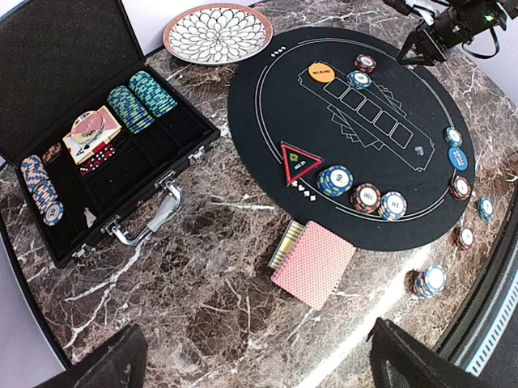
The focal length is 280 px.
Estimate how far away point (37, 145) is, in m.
0.355
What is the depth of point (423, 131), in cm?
43.3
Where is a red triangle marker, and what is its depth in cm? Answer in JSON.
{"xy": [299, 162], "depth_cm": 39.4}
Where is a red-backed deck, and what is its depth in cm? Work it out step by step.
Position in the image: (313, 263)
Opposite edges: (294, 296), (335, 234)
Apparent size = sqrt((335 - 294)^2 + (296 - 234)^2) = 74 px
True size ≈ 8.8 cm
Distance from the camera = focal length * true size / apparent size = 280 * 8.8 / 74 = 33.3 cm
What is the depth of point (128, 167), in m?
0.369
